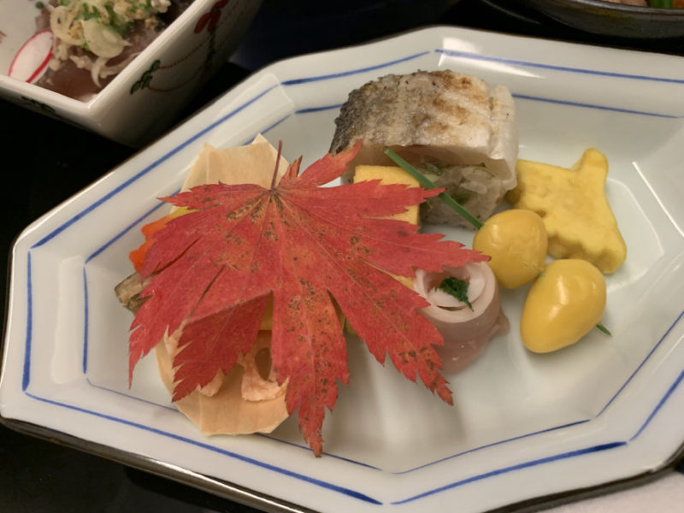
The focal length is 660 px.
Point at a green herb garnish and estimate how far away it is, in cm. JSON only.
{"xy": [432, 185], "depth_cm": 14.4}
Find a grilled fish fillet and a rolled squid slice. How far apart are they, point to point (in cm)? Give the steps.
Grilled fish fillet: at (438, 135), depth ≈ 14.3 cm
Rolled squid slice: at (460, 315), depth ≈ 13.8 cm
Gap in the image plane ≈ 3.9 cm
Depth gap = 14.3 - 13.8 = 0.5 cm
Distance = √(gap in the image plane² + depth gap²) = √(3.9² + 0.5²) = 3.9 cm
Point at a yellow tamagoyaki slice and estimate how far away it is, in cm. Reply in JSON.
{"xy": [573, 209], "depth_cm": 15.5}
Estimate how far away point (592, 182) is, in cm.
15.8
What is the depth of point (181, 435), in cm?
13.0
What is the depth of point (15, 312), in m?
0.14
